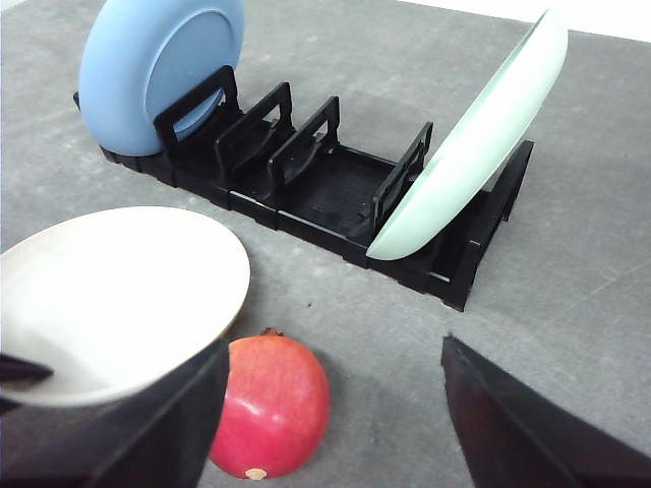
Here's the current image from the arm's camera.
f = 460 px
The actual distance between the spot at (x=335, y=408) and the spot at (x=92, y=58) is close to 30.8 cm.
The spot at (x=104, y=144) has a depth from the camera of 41.3 cm.
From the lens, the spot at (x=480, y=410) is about 9.8 cm away.
